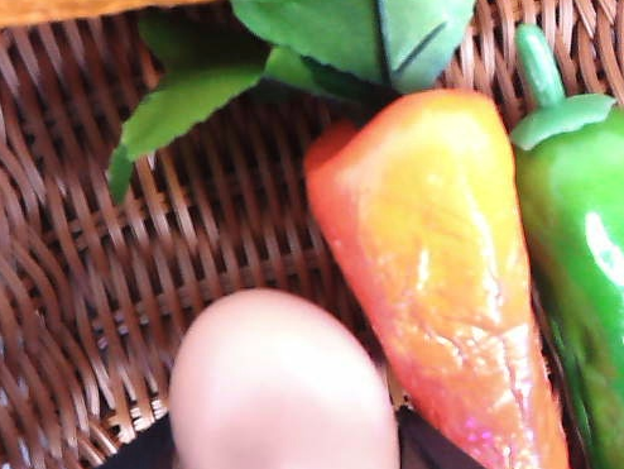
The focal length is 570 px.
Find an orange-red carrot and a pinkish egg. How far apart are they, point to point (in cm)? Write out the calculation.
Orange-red carrot: pixel (446, 298), depth: about 10.4 cm
Pinkish egg: pixel (284, 429), depth: about 9.7 cm
Offset across the image: about 3.6 cm
Depth offset = 10.4 - 9.7 = 0.7 cm
Total distance = sqrt(offset across the image^2 + depth offset^2) = sqrt(3.6^2 + 0.7^2) = 3.7 cm
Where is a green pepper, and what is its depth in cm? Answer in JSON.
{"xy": [615, 312], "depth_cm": 11.3}
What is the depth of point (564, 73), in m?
0.131
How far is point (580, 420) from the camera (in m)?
0.133
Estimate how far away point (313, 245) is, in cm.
13.5
